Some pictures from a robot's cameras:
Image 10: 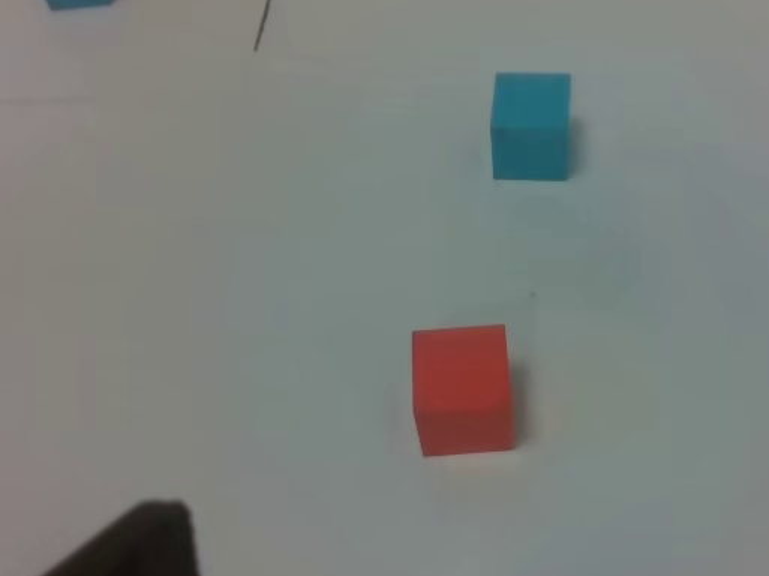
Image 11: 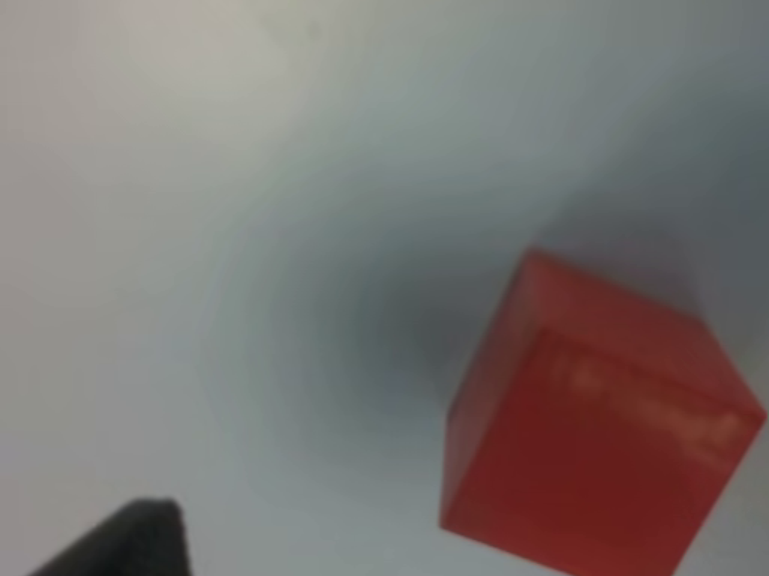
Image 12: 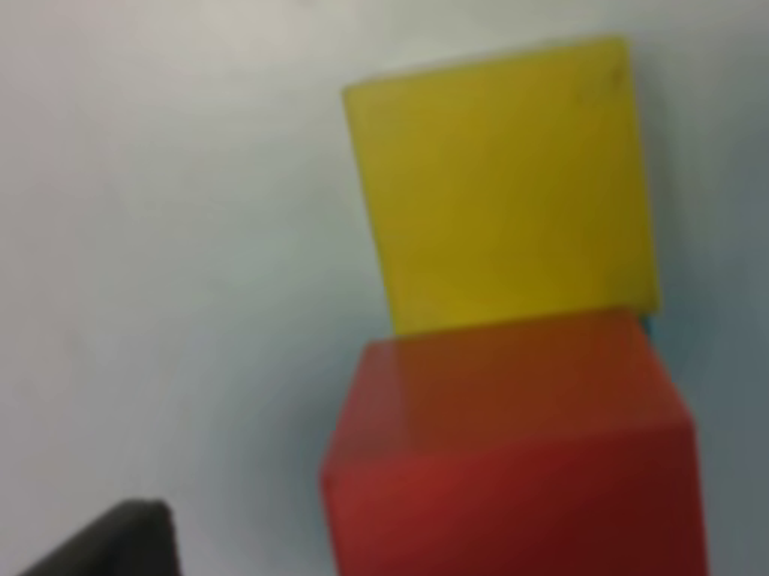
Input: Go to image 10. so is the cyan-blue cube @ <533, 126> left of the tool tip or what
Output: No.
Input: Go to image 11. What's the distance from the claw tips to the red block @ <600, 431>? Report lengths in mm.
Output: 27 mm.
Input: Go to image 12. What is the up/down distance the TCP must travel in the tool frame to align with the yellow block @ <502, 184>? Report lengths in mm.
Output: 41 mm up.
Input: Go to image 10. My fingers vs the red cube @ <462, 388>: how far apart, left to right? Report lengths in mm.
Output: 10 mm left.
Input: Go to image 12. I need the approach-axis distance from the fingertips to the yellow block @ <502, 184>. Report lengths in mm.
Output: 31 mm.
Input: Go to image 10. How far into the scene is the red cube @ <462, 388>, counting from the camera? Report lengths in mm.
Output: 365 mm.
